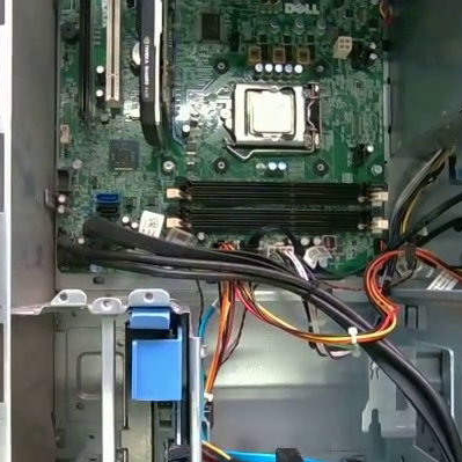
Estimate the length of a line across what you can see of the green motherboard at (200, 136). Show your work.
Physical size ≈ 24.3 cm
Edges: (59, 136), (383, 136)
Size in pixels = 383 - 59 = 324 px
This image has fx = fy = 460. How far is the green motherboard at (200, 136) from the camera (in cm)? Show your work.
Depth = focal length * physical size / size in pixels = 460 * 24.3 / 324 = 34.5 cm
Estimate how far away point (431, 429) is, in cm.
23.7
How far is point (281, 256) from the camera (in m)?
0.31
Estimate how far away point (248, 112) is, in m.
0.34
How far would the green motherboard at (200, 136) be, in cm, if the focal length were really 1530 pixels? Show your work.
Depth = focal length * physical size / size in pixels = 1530 * 24.3 / 324 = 114.8 cm
